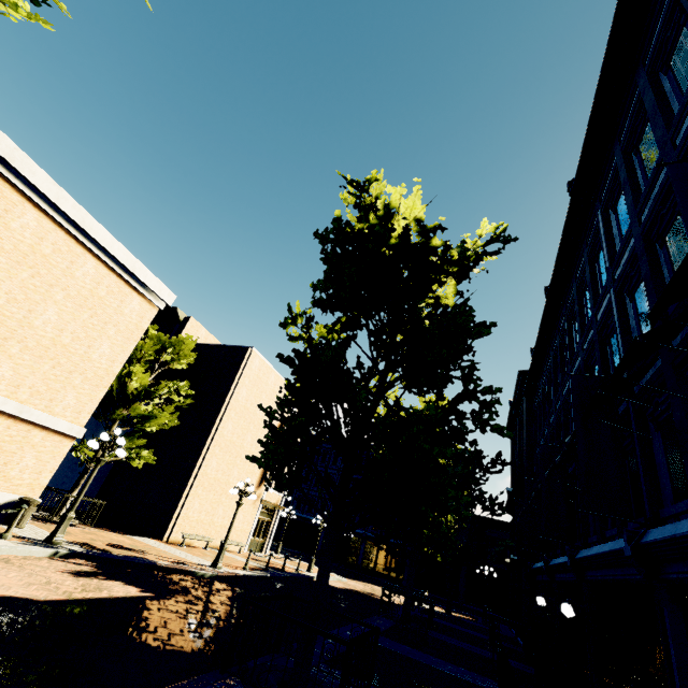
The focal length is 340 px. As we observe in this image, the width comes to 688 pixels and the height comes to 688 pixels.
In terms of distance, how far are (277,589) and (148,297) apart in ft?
46.3

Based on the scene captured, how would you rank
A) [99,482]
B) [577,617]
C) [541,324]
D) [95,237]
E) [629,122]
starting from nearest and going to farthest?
[629,122] < [577,617] < [95,237] < [541,324] < [99,482]

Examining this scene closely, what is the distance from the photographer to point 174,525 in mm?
18078

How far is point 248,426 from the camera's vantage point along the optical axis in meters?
23.3

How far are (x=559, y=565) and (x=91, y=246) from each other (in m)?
20.9

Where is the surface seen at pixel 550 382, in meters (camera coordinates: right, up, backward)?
(10.46, -1.93, -17.39)

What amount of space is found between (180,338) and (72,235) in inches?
296

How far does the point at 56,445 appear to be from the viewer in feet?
42.1

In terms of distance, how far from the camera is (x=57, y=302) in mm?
12625

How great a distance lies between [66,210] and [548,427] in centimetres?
2196

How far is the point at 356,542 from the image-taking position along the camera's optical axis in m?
38.5

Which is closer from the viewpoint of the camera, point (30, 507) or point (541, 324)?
point (30, 507)

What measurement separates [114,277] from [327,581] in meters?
14.3

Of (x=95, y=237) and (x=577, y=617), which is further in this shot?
(x=95, y=237)

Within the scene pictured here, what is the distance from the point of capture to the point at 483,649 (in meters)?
13.9

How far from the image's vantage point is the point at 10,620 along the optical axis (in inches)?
222

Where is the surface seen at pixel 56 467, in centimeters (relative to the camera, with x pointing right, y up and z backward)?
(-1074, -460, -1285)

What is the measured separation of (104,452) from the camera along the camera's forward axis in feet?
39.0

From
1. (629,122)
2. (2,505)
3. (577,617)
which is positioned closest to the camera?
(629,122)

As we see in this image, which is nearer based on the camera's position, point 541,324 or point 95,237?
point 95,237

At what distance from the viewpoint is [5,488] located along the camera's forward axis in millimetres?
11523

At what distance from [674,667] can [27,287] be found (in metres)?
18.4

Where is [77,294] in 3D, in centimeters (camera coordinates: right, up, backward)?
(-1024, 192, -1323)
